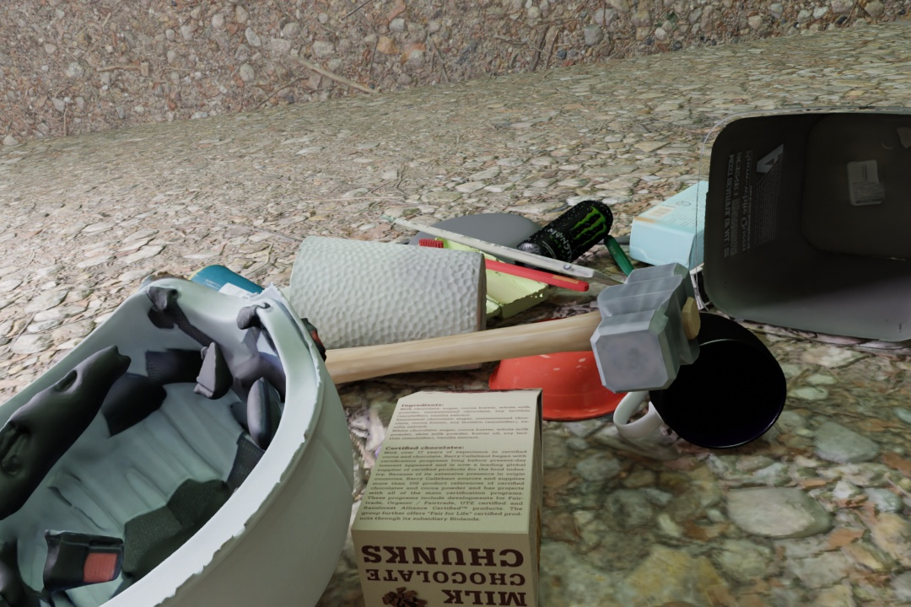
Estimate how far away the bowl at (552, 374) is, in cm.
65.6
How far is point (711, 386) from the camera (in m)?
0.534
